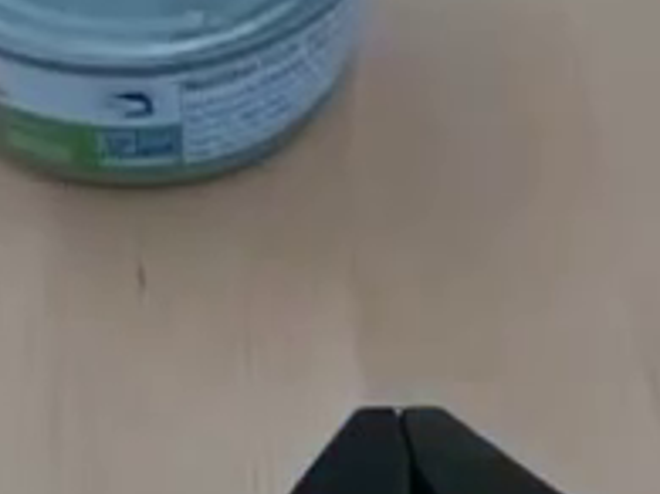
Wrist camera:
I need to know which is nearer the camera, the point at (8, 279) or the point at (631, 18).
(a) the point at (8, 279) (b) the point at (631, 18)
(a) the point at (8, 279)
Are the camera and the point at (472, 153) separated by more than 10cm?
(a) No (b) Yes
(b) Yes
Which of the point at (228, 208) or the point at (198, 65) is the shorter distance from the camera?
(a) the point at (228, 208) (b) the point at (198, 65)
(b) the point at (198, 65)
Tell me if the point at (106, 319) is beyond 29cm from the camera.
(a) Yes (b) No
(b) No
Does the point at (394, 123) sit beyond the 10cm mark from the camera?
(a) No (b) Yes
(b) Yes
